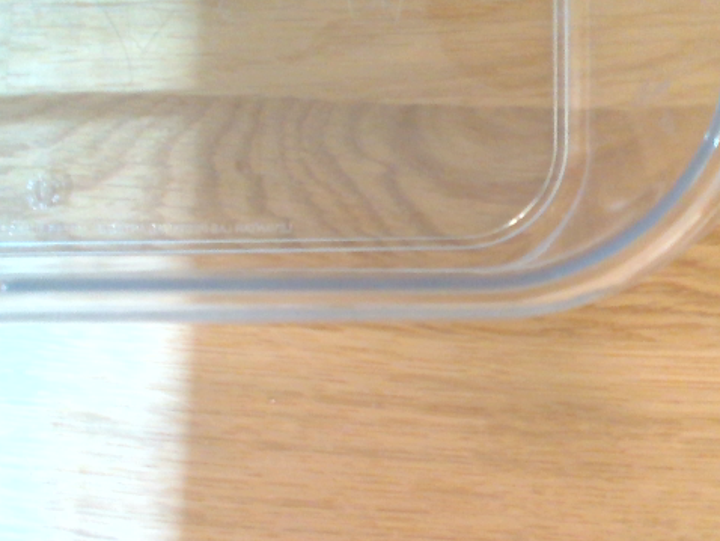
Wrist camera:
1. What's the camera depth reading for point <306, 335>?
about 278 mm
2. If I'm looking through this camera, how far away is point <91, 457>?
about 280 mm
3. How far away from the viewer does point <155, 146> sit?
about 290 mm
